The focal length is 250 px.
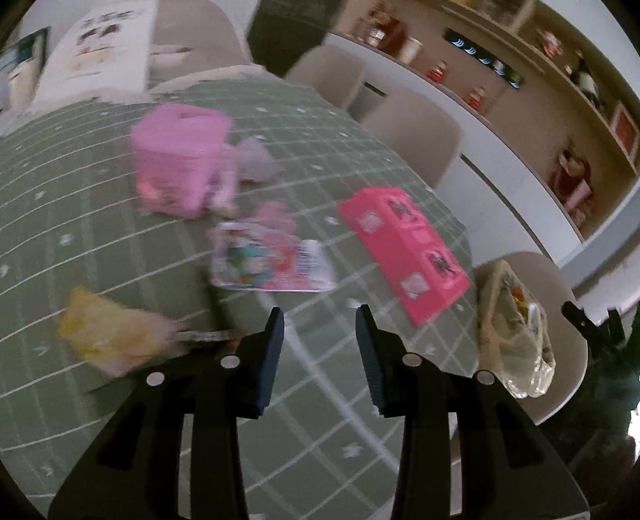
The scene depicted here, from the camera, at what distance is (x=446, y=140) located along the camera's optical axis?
2.591 feet

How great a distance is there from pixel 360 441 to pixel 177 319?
180 millimetres

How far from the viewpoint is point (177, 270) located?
19.2cm

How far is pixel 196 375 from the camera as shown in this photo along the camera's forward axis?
0.07 meters

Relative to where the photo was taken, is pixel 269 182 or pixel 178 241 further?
pixel 269 182

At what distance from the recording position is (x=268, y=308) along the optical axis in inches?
8.21

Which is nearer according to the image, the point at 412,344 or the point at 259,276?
the point at 259,276

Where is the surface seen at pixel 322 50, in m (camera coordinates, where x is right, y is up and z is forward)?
(0.012, 0.997, 0.895)

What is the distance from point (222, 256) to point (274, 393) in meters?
0.12

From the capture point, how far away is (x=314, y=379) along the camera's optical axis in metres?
0.19

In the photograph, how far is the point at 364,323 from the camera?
0.10 metres

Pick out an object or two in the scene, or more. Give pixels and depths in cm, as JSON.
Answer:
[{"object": "green grid-patterned tablecloth", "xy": [116, 222], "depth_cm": 18.6}, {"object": "flat hot-pink rectangular carton", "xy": [406, 247], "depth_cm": 27.5}, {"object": "crumpled yellow wrapper", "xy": [112, 330], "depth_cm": 12.9}]

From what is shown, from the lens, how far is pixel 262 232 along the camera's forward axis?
0.22 meters

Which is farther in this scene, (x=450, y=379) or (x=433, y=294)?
(x=433, y=294)

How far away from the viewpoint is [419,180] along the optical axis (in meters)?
0.49

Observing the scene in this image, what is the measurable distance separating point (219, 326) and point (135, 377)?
8.2cm

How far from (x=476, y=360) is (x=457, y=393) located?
27.6cm

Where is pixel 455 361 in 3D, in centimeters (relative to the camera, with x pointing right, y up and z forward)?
(16.3, -12.4, 25.5)
